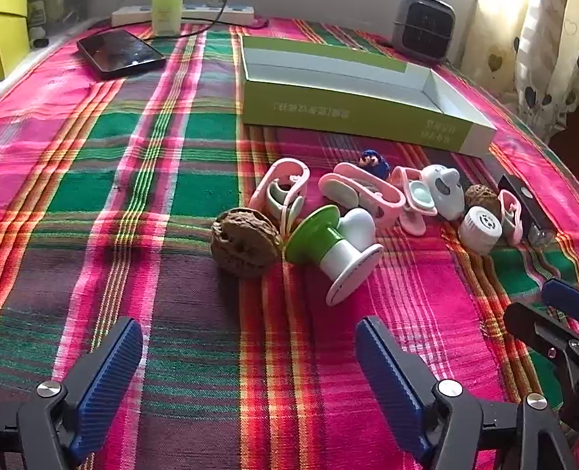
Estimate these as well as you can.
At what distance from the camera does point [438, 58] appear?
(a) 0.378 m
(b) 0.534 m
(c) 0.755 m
b

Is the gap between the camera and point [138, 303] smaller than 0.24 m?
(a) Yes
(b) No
a

